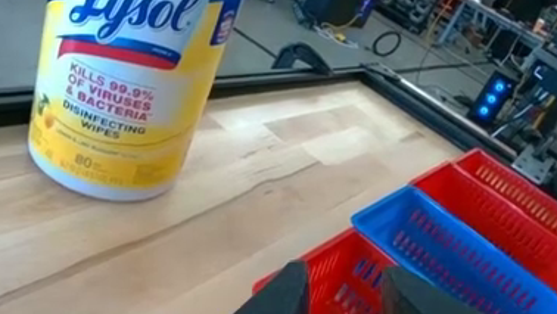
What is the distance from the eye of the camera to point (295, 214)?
425 millimetres

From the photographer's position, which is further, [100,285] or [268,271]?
[268,271]

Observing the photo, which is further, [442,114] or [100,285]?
[442,114]

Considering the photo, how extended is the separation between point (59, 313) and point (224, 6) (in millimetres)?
201

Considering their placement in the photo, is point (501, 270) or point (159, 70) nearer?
point (159, 70)

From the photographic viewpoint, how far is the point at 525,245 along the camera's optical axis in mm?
465

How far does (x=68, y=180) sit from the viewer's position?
34.5 centimetres

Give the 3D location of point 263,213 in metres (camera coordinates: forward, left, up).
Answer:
(0.407, 0.013, -0.048)

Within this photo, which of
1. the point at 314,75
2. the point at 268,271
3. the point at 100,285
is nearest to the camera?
the point at 100,285

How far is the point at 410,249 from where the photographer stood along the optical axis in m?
0.42

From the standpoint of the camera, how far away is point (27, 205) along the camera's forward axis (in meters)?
0.32

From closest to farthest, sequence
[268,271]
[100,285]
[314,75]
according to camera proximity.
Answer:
[100,285], [268,271], [314,75]

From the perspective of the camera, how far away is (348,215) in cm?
46.5

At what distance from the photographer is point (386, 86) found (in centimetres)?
88.0

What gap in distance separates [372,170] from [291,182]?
14.8 cm

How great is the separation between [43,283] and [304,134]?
36.4 centimetres

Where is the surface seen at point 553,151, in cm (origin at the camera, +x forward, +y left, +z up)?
(75.5, -44.8, 1.0)

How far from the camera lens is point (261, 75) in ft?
2.21

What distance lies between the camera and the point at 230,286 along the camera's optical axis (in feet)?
1.06

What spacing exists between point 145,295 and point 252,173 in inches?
7.46

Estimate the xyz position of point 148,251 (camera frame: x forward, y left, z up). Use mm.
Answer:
(323, 88, -64)

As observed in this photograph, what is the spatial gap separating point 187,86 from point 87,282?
0.453ft

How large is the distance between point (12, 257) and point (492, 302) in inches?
13.95
